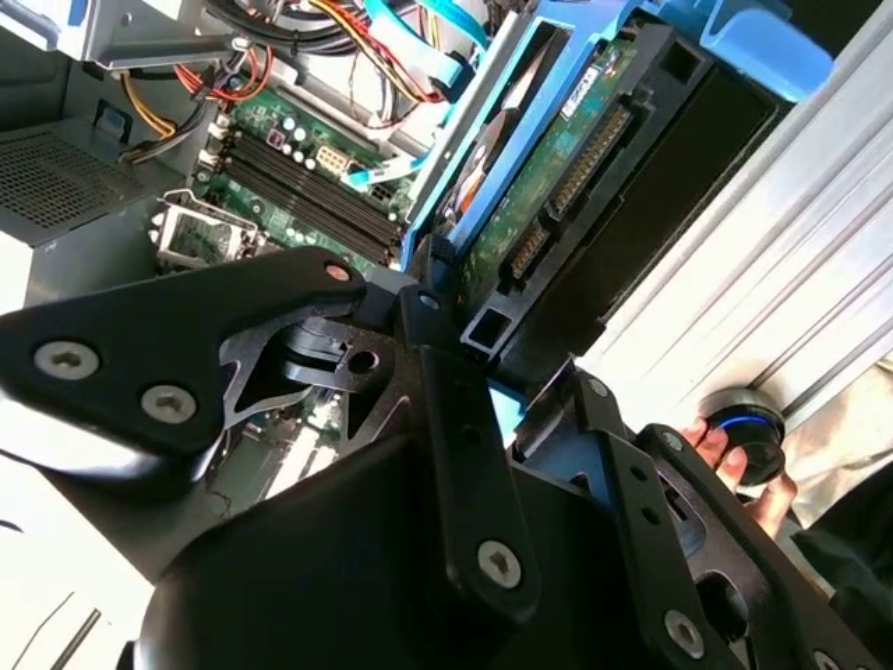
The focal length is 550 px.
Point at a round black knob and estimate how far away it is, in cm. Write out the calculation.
Location: (745, 412)
Edges: (725, 389), (776, 474)
Span in the image = sqrt((776 - 725)^2 + (474 - 389)^2) = 99 px
Physical span: about 7.3 cm
Depth = focal length * physical span / span in the image = 550 * 7.3 / 99 = 40.6 cm
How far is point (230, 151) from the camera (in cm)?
38.3
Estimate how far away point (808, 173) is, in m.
0.365
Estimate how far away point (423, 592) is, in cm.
6.5
